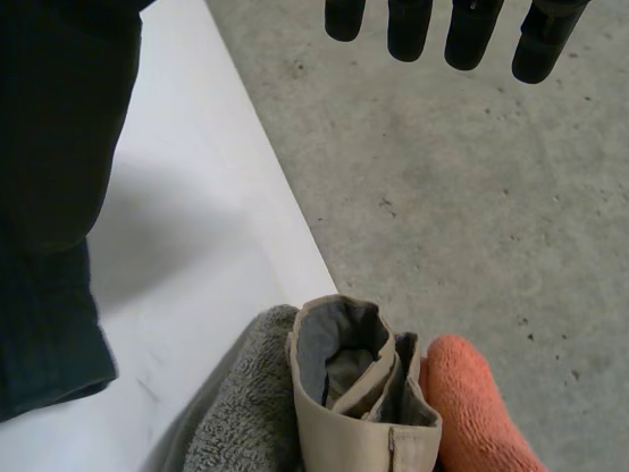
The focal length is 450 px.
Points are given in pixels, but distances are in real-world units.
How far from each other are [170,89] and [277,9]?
0.249 metres

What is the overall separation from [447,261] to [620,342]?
0.231 m

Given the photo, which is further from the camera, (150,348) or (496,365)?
(496,365)

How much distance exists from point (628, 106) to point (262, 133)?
16.82 inches

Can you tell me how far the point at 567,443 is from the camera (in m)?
0.586

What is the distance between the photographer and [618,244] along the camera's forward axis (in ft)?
1.705

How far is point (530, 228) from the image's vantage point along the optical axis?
53.8 cm

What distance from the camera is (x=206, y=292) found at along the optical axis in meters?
0.304

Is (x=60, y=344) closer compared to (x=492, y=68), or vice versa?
(x=60, y=344)

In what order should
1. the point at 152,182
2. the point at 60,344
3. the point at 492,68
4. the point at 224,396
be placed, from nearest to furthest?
the point at 60,344
the point at 224,396
the point at 152,182
the point at 492,68

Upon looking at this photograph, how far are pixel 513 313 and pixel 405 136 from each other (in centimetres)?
26.3

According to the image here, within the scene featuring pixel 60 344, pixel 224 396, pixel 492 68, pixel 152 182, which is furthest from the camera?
pixel 492 68

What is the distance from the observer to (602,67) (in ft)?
1.584

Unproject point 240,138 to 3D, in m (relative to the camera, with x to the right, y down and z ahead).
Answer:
(-0.080, -0.105, 0.481)

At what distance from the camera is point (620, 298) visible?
532 mm

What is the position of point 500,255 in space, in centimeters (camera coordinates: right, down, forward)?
(23.1, 2.5, 55.3)

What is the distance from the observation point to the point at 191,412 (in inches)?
9.54

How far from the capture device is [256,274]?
38.7cm

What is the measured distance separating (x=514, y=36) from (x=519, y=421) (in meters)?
0.487

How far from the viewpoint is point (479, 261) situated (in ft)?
1.837

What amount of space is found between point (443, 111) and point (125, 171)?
38.9 cm

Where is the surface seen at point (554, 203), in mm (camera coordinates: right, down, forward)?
(287, -39, 525)
